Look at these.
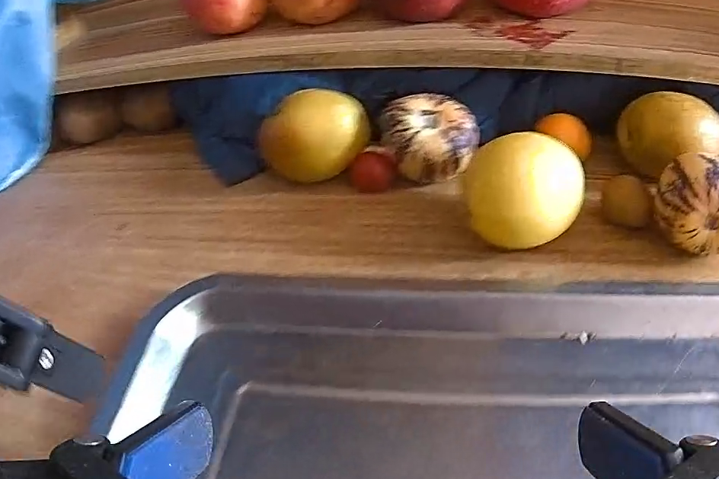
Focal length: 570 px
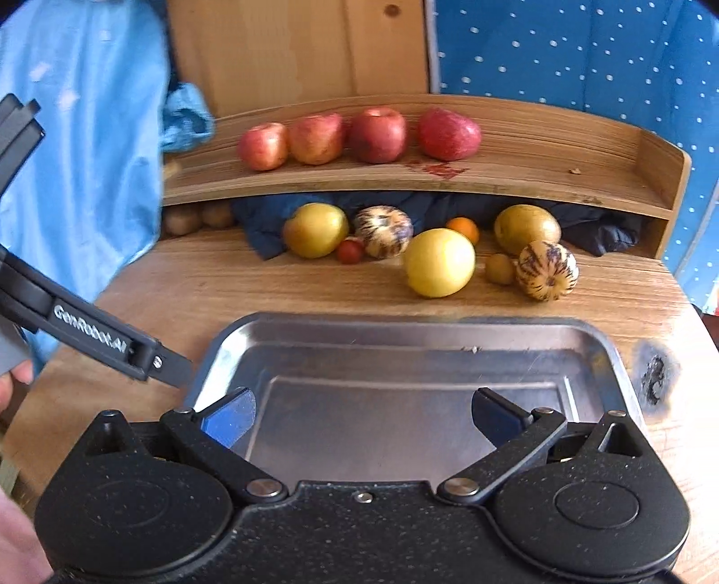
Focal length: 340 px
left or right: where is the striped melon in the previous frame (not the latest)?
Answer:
right
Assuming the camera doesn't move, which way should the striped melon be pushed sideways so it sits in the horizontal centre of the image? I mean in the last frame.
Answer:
left
